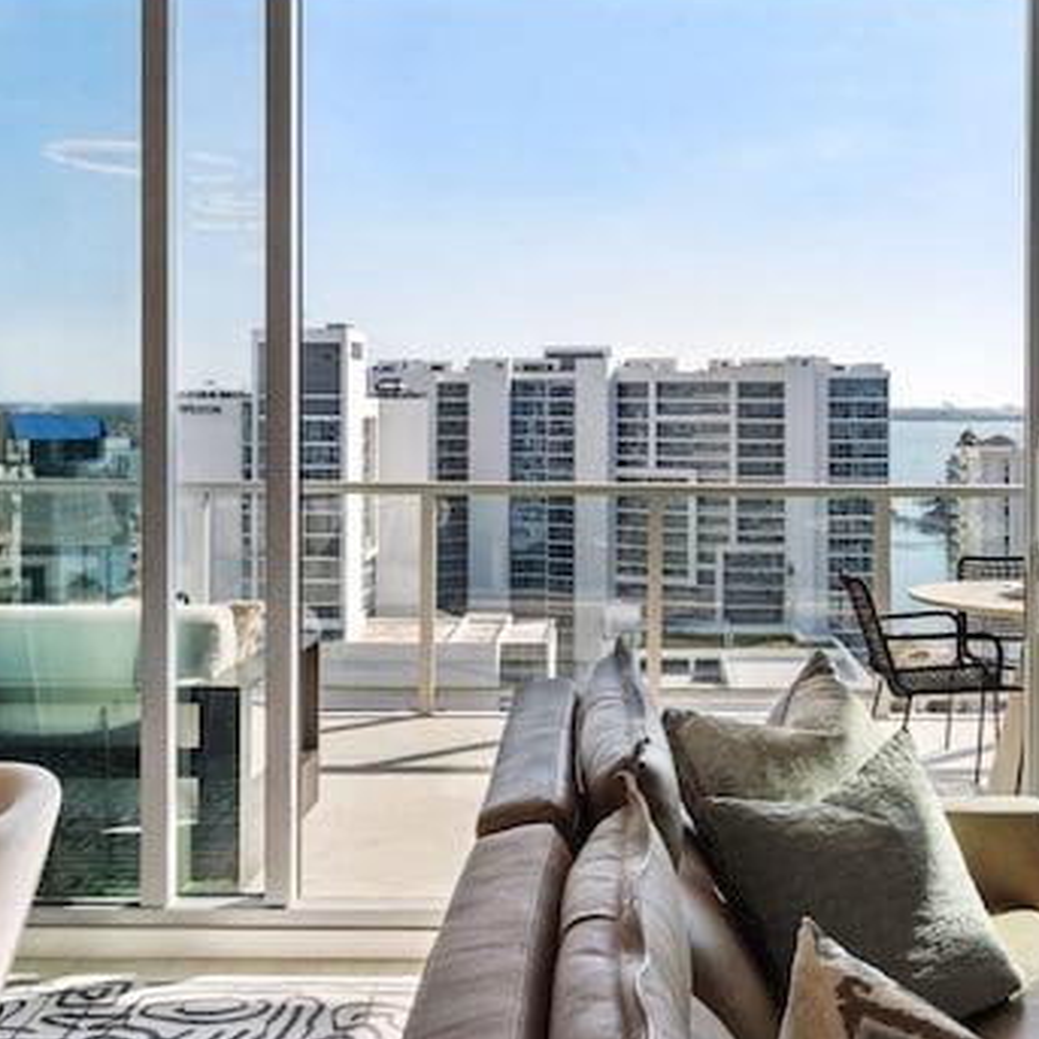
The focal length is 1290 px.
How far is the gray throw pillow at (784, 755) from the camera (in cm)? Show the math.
Opposite edges: (669, 746), (878, 746)
Real size ≈ 31.9 cm
Size in the image = 878 - 669 = 209 px
Depth = focal length × real size / size in the image = 1290 × 31.9 / 209 = 196.9 cm
